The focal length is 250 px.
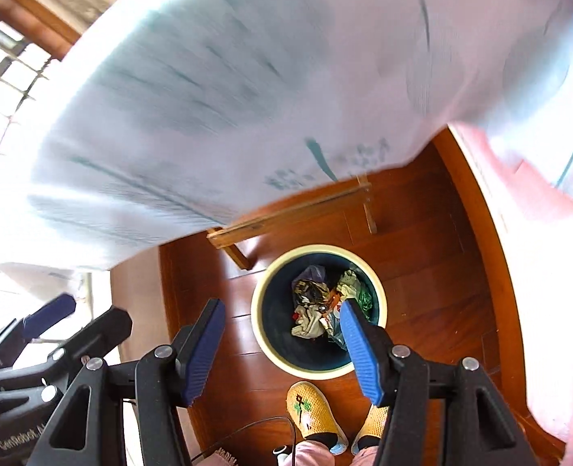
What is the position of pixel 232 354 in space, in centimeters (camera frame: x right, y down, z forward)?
(-17.0, 38.4, 71.4)

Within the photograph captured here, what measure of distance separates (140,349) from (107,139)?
68.7 centimetres

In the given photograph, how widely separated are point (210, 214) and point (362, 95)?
0.456ft

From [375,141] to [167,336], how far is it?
0.794 meters

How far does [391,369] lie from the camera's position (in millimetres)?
68

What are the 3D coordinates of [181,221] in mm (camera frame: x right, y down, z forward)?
(-84, -9, 188)

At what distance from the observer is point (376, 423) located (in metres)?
0.465

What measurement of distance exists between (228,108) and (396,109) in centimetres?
8.3

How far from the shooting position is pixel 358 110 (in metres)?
0.107

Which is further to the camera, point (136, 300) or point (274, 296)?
point (136, 300)

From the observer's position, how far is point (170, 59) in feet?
0.220

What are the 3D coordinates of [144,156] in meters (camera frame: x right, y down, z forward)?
(-0.071, -0.039, 0.106)

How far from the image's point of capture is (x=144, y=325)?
2.001ft

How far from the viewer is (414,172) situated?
2.131 feet

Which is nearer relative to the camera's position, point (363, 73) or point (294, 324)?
point (363, 73)

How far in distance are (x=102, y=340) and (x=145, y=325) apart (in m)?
0.658

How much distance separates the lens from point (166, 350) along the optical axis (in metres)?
0.072

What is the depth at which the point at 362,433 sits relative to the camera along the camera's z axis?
47.9cm

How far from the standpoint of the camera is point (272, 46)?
70 millimetres

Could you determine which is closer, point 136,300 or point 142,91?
point 142,91

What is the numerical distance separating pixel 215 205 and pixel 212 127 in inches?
3.15

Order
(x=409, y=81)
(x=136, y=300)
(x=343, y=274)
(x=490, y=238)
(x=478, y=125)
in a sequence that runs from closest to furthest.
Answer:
(x=409, y=81)
(x=478, y=125)
(x=490, y=238)
(x=343, y=274)
(x=136, y=300)

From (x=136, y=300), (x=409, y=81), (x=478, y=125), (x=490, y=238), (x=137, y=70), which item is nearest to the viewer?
(x=137, y=70)
